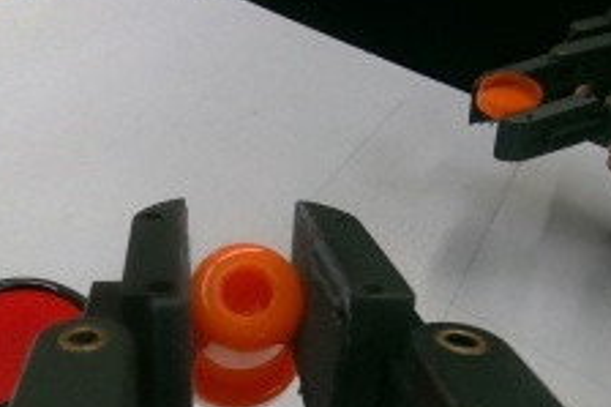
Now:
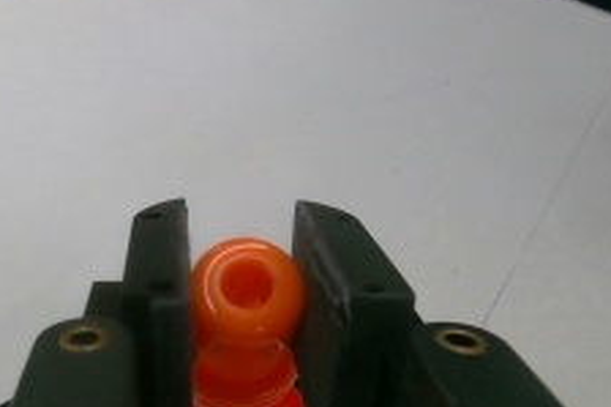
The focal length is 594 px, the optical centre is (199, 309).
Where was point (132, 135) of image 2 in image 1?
out of view
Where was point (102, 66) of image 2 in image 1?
out of view
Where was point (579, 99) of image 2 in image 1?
[357, 126]
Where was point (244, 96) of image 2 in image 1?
[87, 120]
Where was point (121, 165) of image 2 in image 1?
out of view
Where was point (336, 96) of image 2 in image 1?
[162, 121]
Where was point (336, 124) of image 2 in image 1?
[157, 141]
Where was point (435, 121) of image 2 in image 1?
[237, 140]
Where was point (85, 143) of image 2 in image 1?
out of view
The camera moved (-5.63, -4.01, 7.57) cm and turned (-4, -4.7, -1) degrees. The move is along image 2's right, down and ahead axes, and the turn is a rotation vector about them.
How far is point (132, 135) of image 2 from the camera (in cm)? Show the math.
In image 1: out of view, so can't triangulate
Estimated depth ~ 24.6 cm
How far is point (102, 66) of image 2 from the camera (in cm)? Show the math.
In image 1: out of view, so can't triangulate
Estimated depth ~ 27.4 cm
